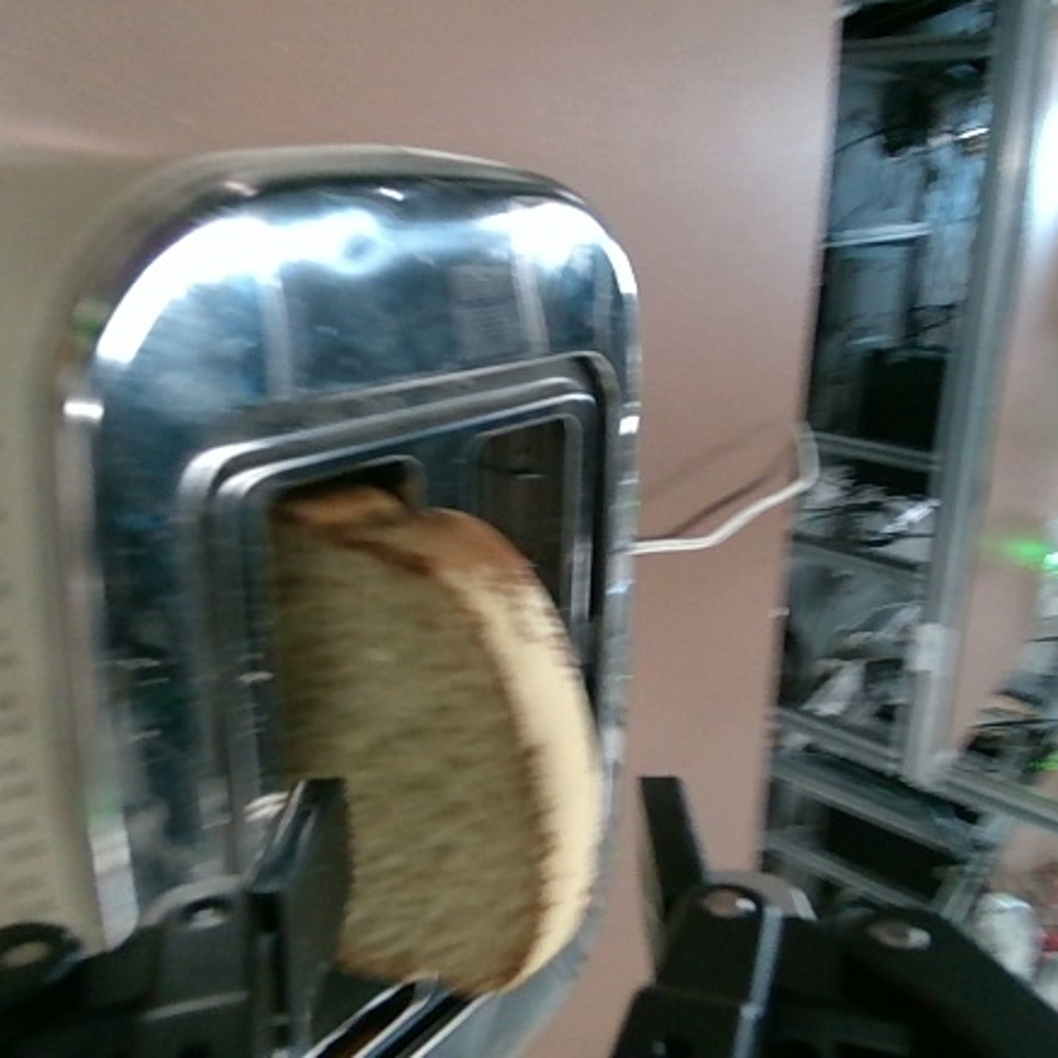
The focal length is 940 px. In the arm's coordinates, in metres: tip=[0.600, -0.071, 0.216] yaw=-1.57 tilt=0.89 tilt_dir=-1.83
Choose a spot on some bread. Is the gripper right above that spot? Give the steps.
Bread: at (427, 768)
Spot straight below the gripper: (452, 798)
Error right in the image ≈ 0.001 m
Error up in the image ≈ 0.003 m
Image right, in the arm's axes = (cos(yaw), sin(yaw)) = (cos(-1.57), sin(-1.57)) = (0.001, -1.000)
Image up, in the arm's axes = (-sin(yaw), cos(yaw)) = (1.000, 0.001)
Move = error right * image right + error up * image up = 0.001 * (0.001, -1.000) + 0.003 * (1.000, 0.001) = (0.003, -0.001) m
Target = tip + move = (0.600, -0.071) + (0.003, -0.001) = (0.603, -0.072) m
Distance to move = sqrt(0.003^2 + (-0.001)^2) = 0.003 m
Lined up (within 0.02 m)? 0.003 < 0.02, so yes
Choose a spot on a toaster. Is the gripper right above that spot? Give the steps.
Toaster: at (354, 354)
Spot straight below the gripper: (452, 798)
Error right in the image ≈ 0.007 m (measured in the arm's xy plane; from this camera angle, the point appears left of the landing spot)
Error up in the image ≈ 0.077 m
Image right, in the arm's axes = (cos(yaw), sin(yaw)) = (cos(-1.57), sin(-1.57)) = (0.001, -1.000)
Image up, in the arm's axes = (-sin(yaw), cos(yaw)) = (1.000, 0.001)
Move = error right * image right + error up * image up = 0.007 * (0.001, -1.000) + 0.077 * (1.000, 0.001) = (0.077, -0.007) m
Target = tip + move = (0.600, -0.071) + (0.077, -0.007) = (0.677, -0.078) m
Distance to move = sqrt(0.077^2 + (-0.007)^2) = 0.077 m
Lined up (within 0.02 m)? 0.077 >= 0.02, so no
